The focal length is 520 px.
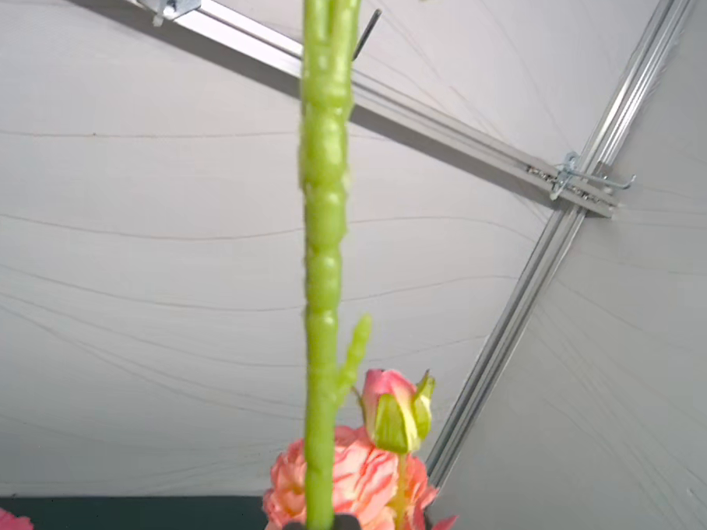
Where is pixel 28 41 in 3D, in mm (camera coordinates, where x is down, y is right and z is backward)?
(-189, -294, -447)

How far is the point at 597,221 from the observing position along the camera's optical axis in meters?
0.841

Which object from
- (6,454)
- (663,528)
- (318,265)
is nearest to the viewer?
(318,265)

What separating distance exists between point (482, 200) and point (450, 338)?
215mm

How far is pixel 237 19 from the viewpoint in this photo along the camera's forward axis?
0.490m

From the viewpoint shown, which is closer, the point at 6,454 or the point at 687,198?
the point at 6,454

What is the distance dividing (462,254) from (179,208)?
41.7 centimetres

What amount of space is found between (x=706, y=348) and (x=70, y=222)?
2.509ft

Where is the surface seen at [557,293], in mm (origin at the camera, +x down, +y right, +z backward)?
(42, 323, -869)

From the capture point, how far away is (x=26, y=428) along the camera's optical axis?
0.586 meters

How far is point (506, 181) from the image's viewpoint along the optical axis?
2.527 feet

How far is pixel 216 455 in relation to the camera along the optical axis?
0.726 m

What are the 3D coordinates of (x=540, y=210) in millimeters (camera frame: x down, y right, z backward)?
(-78, 282, -826)

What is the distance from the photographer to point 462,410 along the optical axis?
3.019ft

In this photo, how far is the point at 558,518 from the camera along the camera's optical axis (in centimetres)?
78.8

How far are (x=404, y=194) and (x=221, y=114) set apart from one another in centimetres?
26.2

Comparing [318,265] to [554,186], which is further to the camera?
[554,186]

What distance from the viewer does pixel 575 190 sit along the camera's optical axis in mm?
786

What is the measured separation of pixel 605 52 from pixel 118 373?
0.762 metres

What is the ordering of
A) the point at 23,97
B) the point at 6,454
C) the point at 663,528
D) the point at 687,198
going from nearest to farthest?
the point at 23,97
the point at 6,454
the point at 663,528
the point at 687,198

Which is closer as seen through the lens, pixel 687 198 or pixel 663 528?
pixel 663 528

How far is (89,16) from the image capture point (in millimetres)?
462

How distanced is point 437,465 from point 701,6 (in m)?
0.780
